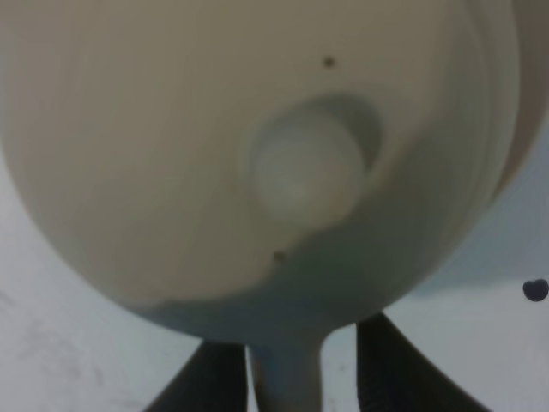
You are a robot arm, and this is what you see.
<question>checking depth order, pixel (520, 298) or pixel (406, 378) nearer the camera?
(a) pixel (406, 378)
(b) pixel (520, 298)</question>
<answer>a</answer>
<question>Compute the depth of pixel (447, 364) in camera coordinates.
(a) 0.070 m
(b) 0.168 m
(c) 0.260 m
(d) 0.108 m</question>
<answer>b</answer>
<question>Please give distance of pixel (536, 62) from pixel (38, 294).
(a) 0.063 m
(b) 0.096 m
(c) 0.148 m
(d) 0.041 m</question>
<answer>c</answer>
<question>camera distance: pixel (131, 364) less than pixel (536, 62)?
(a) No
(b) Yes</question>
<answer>a</answer>
